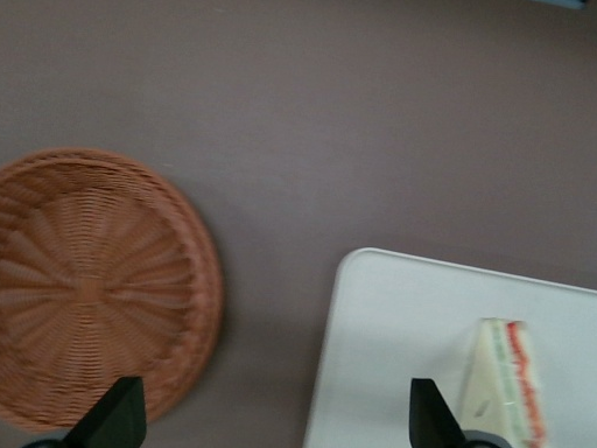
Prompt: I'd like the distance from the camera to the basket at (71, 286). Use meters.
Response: It's roughly 0.50 m from the lens.

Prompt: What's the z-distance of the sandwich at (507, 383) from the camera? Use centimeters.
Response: I'd say 44 cm.

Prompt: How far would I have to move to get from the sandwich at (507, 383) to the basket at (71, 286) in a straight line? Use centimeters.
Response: Around 47 cm.

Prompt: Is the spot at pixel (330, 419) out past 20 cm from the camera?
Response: Yep.

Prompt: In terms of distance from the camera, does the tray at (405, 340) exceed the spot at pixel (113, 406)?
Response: Yep.

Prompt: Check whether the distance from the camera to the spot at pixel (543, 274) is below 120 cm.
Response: Yep.

